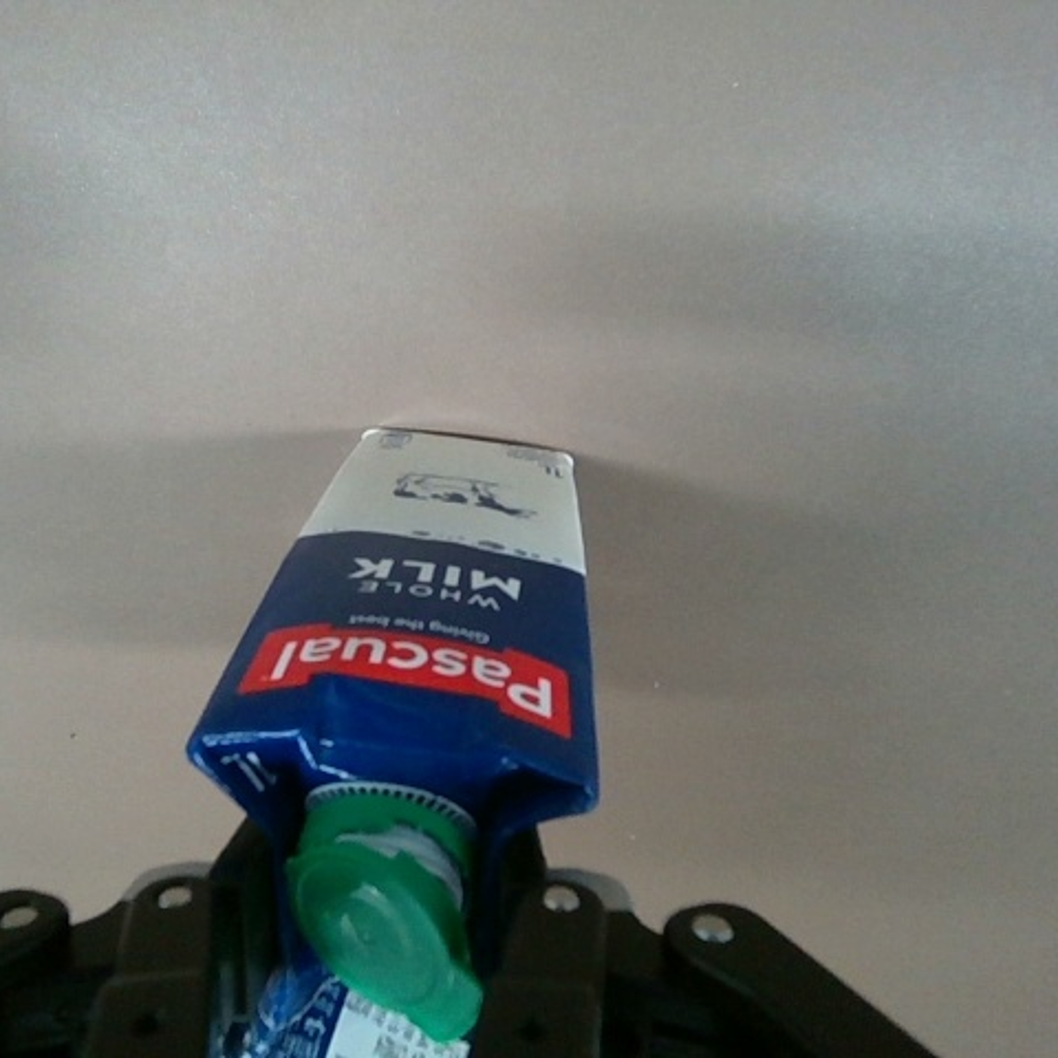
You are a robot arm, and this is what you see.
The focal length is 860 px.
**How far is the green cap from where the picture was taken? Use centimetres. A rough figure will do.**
12 centimetres from the camera.

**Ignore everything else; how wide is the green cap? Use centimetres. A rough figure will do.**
3 centimetres or so.

